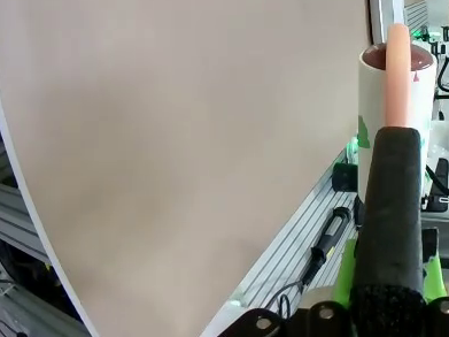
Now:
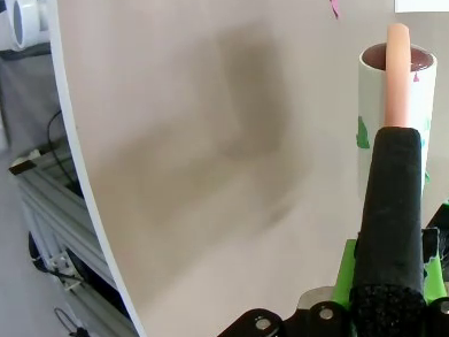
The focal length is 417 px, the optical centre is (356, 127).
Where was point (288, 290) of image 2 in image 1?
[182, 195]
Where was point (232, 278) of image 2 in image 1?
[122, 168]
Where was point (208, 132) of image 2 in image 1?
[93, 23]
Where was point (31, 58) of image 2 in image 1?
out of view
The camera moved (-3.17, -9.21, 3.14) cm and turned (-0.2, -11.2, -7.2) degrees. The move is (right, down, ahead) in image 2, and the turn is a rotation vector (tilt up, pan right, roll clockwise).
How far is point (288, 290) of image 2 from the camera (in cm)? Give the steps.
In image 1: (182, 195)
Lens distortion: too large to triangulate
Depth ≈ 32.4 cm
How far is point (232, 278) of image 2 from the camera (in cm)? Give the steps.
In image 1: (122, 168)
Lens distortion: too large to triangulate
Depth ≈ 26.3 cm
